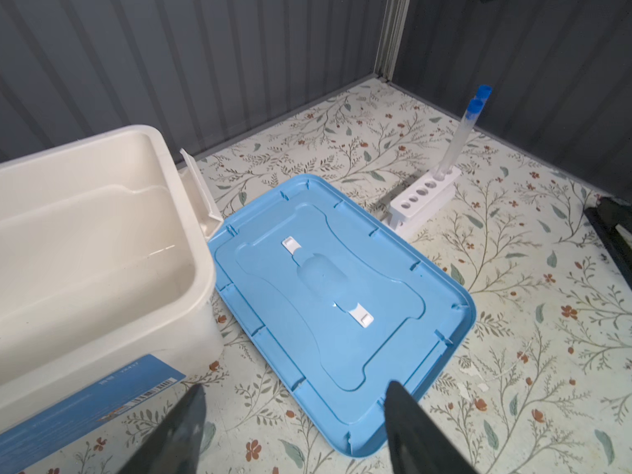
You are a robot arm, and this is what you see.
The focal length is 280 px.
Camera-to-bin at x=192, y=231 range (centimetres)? 21.5
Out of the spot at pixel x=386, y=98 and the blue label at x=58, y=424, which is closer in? blue label at x=58, y=424
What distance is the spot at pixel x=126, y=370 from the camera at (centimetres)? 20.9
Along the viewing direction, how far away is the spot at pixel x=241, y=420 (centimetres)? 29.0
